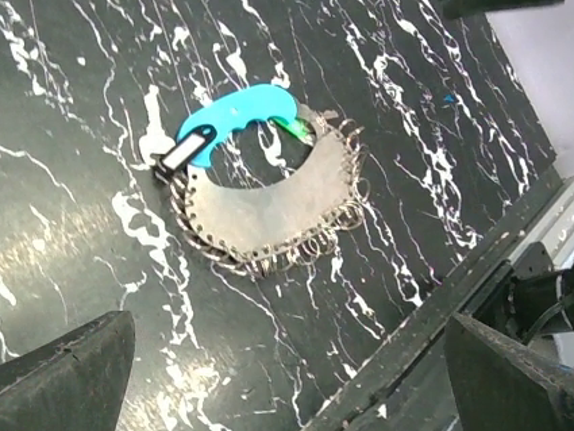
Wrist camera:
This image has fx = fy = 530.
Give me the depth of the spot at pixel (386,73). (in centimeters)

That's 53.8 cm.

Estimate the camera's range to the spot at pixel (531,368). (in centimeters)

Looks like 9.7 cm.

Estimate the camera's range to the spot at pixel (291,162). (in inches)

It's 16.9 in away.

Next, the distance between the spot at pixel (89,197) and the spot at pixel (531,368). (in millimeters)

286 mm

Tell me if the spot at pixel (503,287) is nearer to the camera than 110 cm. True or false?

true

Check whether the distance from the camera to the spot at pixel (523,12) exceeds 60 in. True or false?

false

